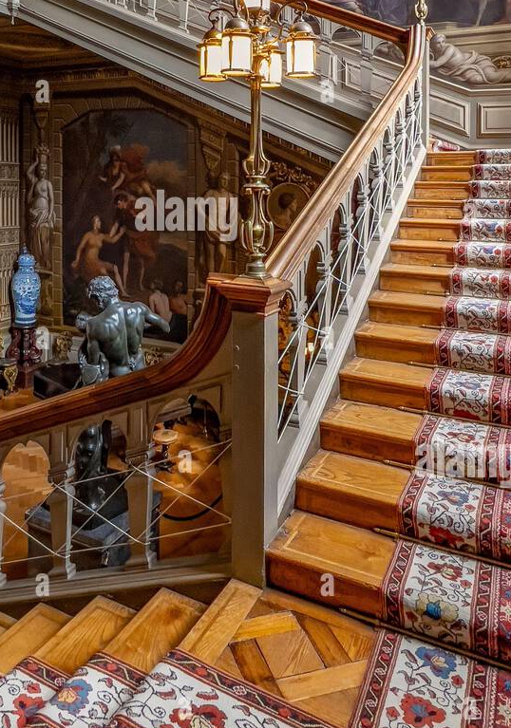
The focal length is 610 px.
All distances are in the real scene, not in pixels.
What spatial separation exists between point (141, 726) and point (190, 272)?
7278 mm

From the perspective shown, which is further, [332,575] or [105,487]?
[105,487]

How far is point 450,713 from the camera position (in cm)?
194

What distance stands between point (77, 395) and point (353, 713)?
134 centimetres

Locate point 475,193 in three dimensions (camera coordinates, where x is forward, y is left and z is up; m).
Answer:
(4.68, -1.65, 1.32)

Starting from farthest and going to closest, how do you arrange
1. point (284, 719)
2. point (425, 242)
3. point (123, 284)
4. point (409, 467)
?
point (123, 284)
point (425, 242)
point (409, 467)
point (284, 719)

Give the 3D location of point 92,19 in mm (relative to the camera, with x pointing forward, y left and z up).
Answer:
(5710, 1683, 3583)

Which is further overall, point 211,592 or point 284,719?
point 211,592

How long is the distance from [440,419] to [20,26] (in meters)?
6.46

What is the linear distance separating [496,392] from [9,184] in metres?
8.50

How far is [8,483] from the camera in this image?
5.64m

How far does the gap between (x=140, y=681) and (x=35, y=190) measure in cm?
878

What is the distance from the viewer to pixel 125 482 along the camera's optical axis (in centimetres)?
246

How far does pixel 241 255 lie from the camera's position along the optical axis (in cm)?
826

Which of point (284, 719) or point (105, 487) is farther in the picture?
point (105, 487)

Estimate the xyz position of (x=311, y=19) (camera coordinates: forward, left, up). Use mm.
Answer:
(6667, -660, 4027)

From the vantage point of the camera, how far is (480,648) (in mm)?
2155

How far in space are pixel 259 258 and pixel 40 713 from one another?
1611 millimetres

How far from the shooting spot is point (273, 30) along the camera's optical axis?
20.2 feet

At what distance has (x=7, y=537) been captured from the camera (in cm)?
477

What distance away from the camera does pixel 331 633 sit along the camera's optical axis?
224 cm

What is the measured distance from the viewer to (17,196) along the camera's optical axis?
30.5 ft

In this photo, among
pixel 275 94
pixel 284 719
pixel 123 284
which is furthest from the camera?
pixel 123 284
